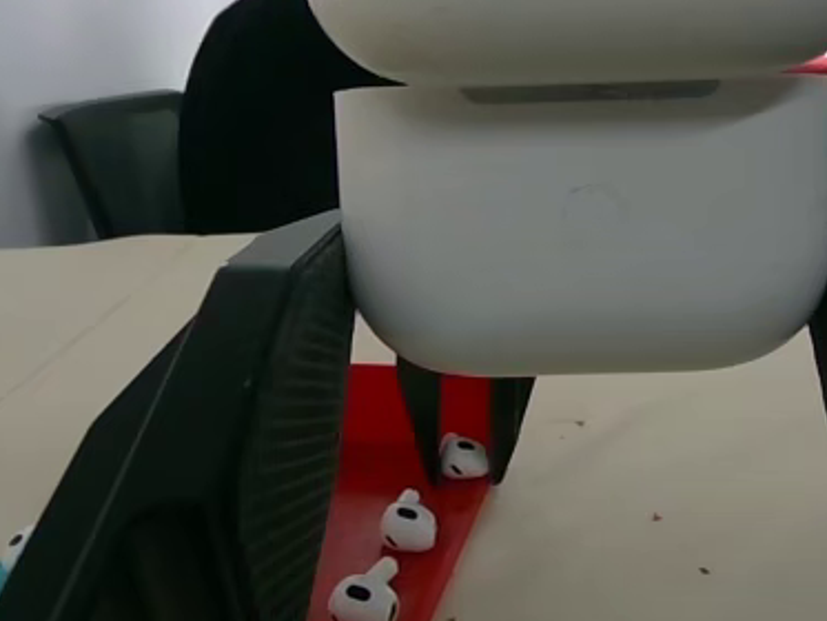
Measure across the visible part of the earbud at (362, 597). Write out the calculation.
Real span ≈ 2.0 cm
Edge pixels: (331, 597), (397, 597)
Apparent span = 397 - 331 = 66 px
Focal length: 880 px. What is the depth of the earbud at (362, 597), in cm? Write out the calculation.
Distance = focal length · real span / apparent span = 880 · 2.0 / 66 = 26.7 cm
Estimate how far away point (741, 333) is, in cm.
8.5
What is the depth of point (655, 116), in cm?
8.4
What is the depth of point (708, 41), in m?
0.07
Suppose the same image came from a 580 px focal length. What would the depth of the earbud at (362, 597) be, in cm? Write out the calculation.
Distance = focal length · real span / apparent span = 580 · 2.0 / 66 = 17.6 cm
